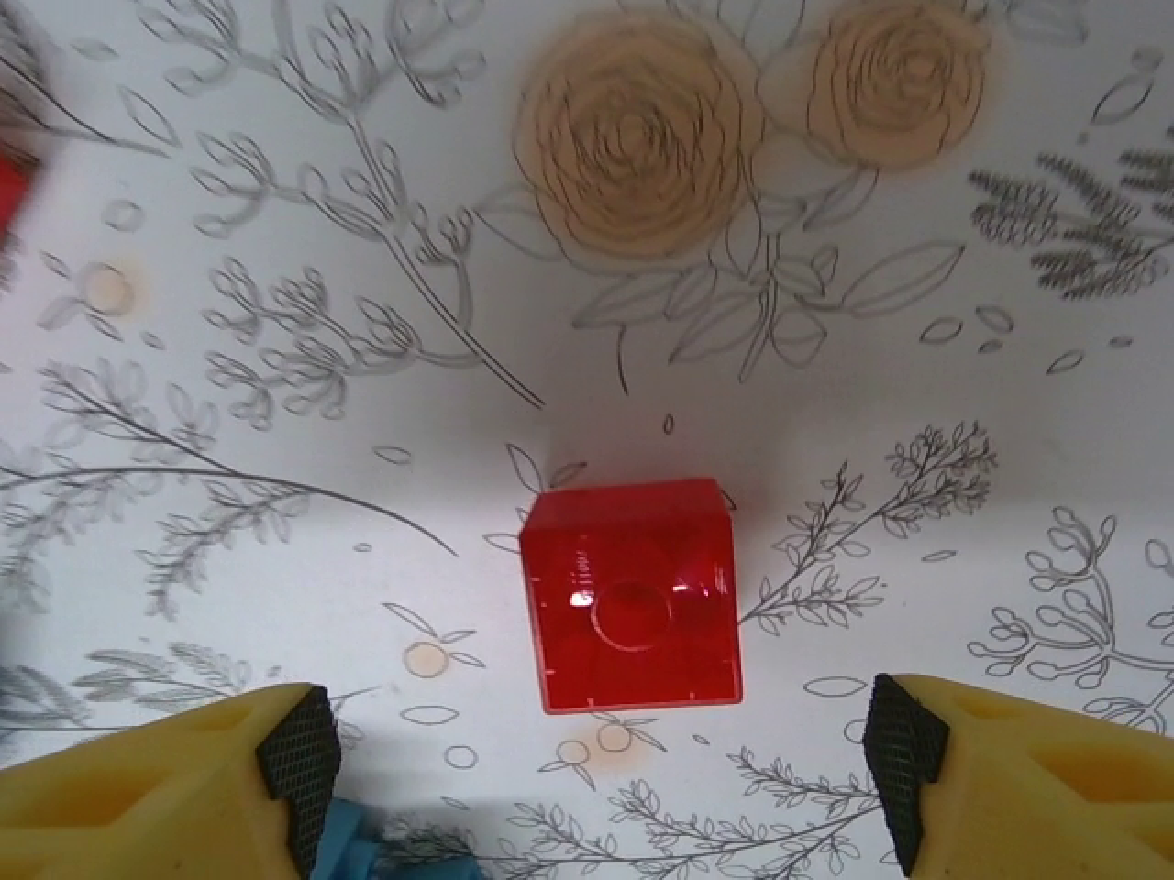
**Question:** Which vertical direction in the image is the blue lego near x=349, y=847 from the red lego near x=630, y=563? Pick up or down.
(a) up (b) down
**Answer:** (b)

**Question:** Against the blue lego near x=349, y=847, is the red lego near x=630, y=563 positioned right or left in this shot?
(a) right (b) left
**Answer:** (a)

**Question:** With the gripper camera view in mind, would the red lego near x=630, y=563 be narrower than 0.014 meters?
(a) No (b) Yes
**Answer:** (a)

